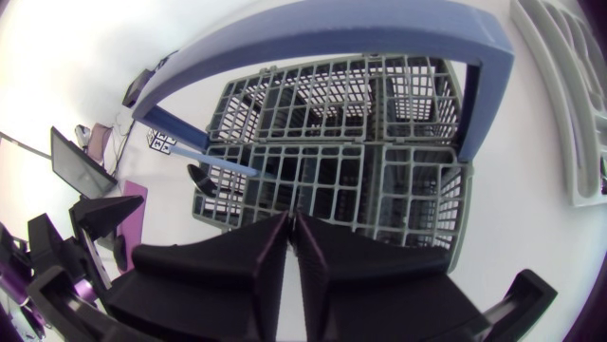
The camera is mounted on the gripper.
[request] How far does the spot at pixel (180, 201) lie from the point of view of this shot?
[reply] 15.4 in
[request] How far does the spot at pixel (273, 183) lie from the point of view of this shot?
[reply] 6.2 in
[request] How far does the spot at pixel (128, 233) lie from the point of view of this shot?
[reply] 19.8 in
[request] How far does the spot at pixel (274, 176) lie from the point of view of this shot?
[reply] 6.2 in
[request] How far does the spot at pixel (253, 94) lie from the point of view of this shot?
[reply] 7.7 in
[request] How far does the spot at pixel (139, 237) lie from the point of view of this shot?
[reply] 17.9 in
